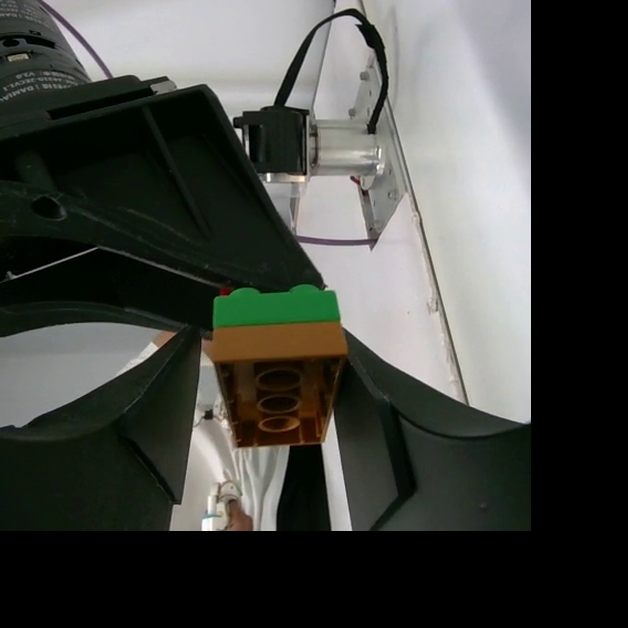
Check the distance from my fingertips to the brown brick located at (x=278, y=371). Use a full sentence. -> Measured from the fingertips, the brown brick located at (x=278, y=371) is 37 mm away.
